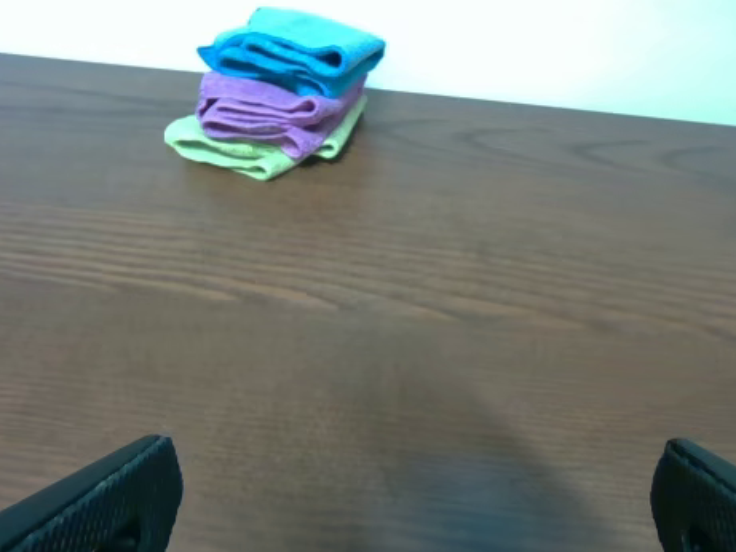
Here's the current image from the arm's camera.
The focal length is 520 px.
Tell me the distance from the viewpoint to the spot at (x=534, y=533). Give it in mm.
about 225 millimetres
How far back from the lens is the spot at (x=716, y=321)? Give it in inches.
about 13 inches
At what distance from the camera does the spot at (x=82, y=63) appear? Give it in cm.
about 60 centimetres
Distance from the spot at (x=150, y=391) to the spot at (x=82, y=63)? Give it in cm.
about 48 centimetres
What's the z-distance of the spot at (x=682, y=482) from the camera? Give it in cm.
about 8 centimetres
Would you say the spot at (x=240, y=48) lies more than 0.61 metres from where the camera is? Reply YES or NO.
NO
